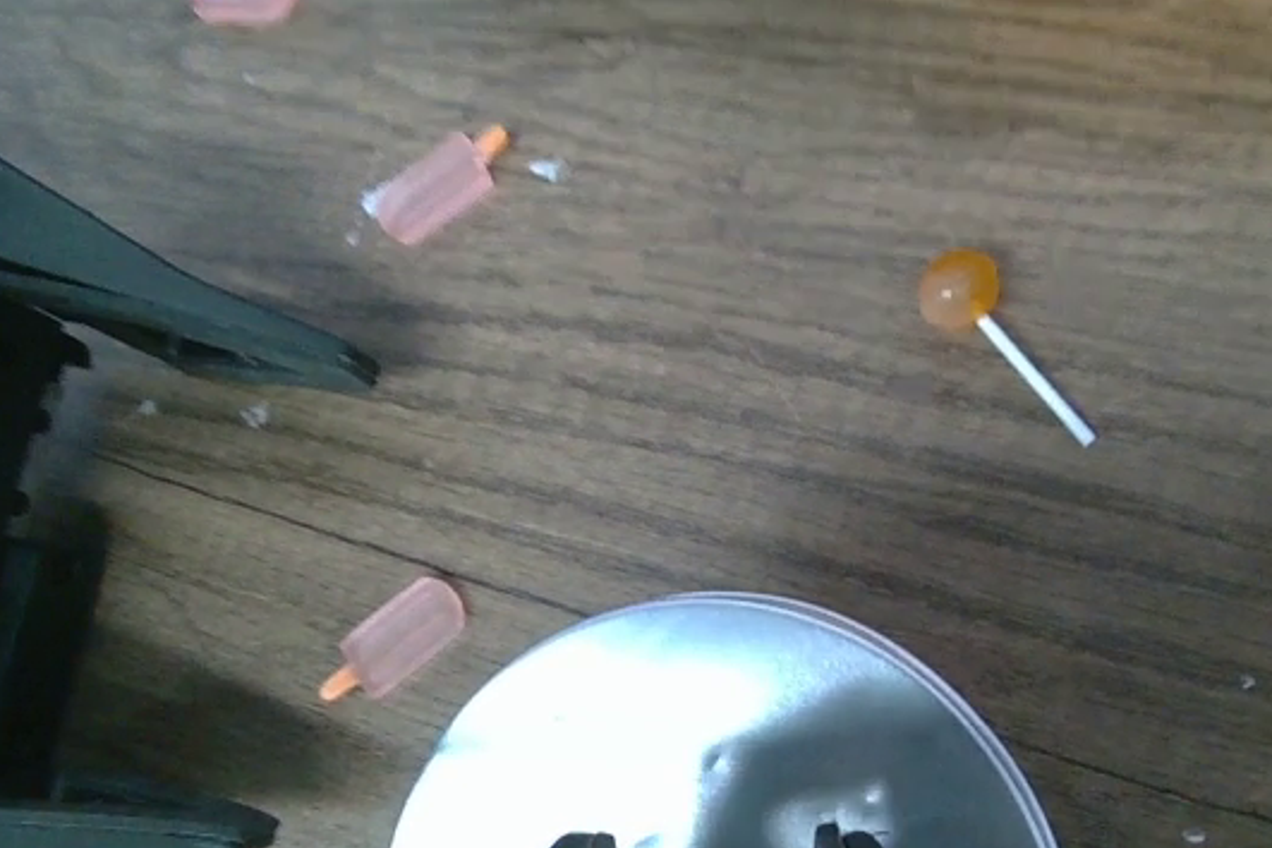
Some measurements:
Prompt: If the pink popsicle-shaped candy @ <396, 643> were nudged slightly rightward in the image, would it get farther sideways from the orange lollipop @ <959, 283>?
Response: No

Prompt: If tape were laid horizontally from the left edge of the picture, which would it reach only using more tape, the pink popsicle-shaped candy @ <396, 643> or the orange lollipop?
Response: The orange lollipop

